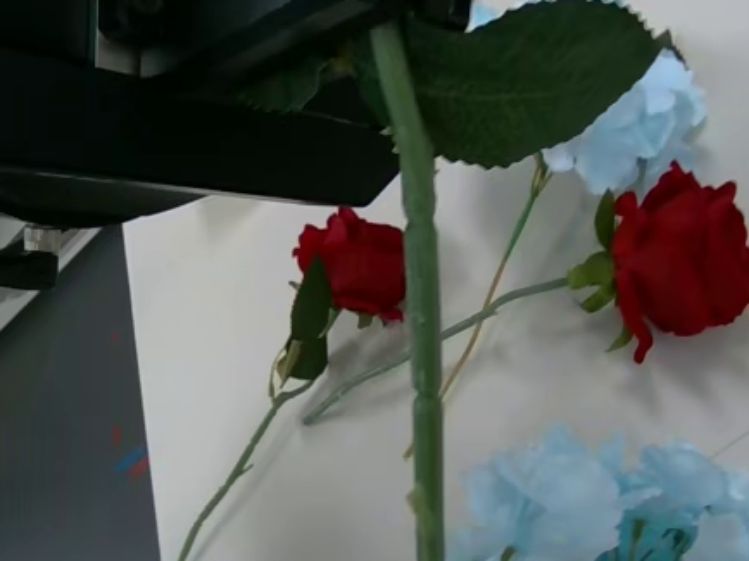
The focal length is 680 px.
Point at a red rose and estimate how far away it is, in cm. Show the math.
Pixel: (682, 258)
Edge pixels: (658, 183), (700, 331)
Size in the image = sqrt((700 - 658)^2 + (331 - 183)^2) = 154 px
True size ≈ 7.1 cm
Distance = focal length * true size / size in the image = 680 * 7.1 / 154 = 31.4 cm
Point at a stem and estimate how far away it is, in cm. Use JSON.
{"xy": [242, 465], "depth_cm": 49.2}
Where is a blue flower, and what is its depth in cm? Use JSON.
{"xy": [663, 116], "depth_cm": 33.0}
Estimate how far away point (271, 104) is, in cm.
11.5
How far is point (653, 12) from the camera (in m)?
0.451
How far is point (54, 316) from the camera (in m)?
2.661
